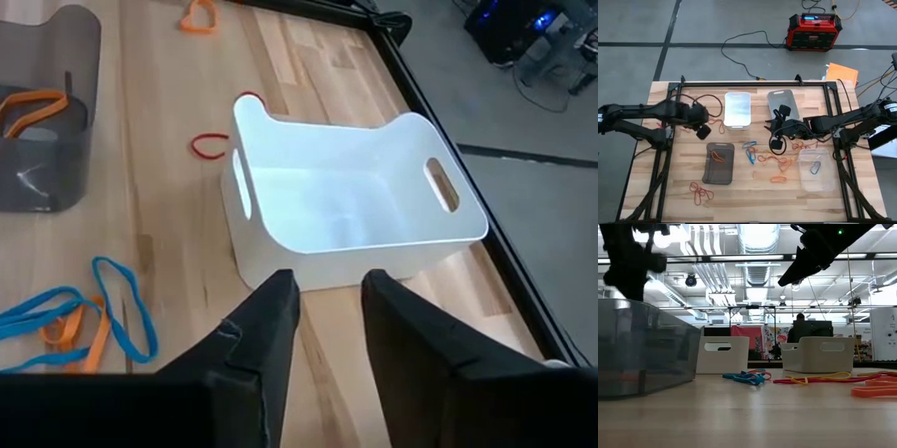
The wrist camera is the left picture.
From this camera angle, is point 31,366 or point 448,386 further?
point 31,366

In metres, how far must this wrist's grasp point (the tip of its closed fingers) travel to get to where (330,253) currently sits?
0.147

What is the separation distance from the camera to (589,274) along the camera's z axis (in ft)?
6.577

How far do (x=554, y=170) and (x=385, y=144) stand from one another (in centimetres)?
256.0

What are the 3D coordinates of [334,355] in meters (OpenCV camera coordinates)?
(0.027, 0.098, 0.305)

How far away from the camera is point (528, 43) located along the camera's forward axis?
2.960m

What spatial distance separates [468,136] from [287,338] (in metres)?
2.497

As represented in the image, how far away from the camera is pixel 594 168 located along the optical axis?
2.685 m

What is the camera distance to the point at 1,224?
268 millimetres

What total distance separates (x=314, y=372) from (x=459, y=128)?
232.5 centimetres

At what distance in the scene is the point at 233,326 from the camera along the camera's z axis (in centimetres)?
7.3

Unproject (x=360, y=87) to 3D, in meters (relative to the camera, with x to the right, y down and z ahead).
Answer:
(0.079, -0.175, 0.521)

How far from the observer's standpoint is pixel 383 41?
1.937ft

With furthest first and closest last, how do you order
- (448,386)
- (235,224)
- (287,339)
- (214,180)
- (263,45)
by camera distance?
(263,45)
(214,180)
(235,224)
(287,339)
(448,386)

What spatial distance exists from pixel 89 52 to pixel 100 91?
0.066 metres

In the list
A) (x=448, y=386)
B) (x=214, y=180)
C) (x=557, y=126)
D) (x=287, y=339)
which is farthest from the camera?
(x=557, y=126)

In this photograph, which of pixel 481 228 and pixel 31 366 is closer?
pixel 31 366

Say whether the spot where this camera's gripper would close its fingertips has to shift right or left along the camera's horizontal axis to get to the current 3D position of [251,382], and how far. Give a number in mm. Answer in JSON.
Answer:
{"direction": "left", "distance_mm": 17}

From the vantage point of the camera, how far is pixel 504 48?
2971mm

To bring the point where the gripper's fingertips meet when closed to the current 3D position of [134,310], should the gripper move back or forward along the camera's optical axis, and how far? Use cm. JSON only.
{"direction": "forward", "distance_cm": 16.0}

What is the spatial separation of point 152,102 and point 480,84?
2893mm

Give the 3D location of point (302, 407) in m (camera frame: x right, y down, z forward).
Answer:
(0.002, 0.125, 0.276)

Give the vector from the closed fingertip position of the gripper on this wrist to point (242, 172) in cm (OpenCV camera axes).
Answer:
(-4.9, -5.3, 17.0)

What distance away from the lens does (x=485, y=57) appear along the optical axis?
3045mm

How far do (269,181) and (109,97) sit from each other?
16.2cm

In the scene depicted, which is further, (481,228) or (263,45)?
(263,45)

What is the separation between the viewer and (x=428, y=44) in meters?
2.823
